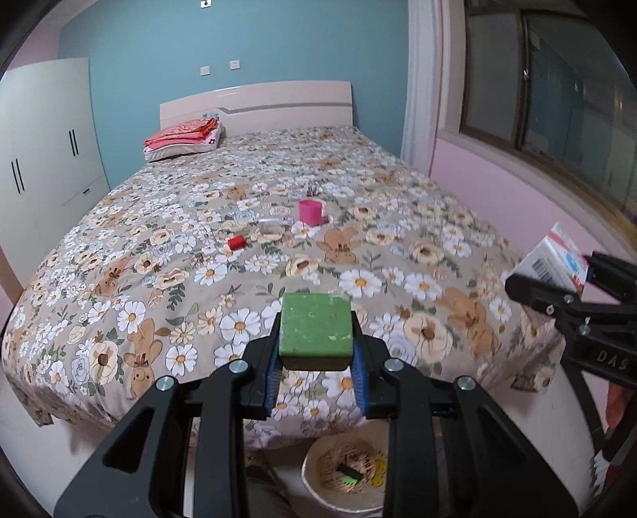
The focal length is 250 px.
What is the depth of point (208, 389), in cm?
6.2
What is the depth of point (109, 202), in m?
0.941
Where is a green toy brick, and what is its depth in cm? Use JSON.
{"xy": [315, 333], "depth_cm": 9.3}
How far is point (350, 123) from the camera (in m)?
1.958
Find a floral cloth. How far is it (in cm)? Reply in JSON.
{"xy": [144, 294], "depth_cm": 43.3}
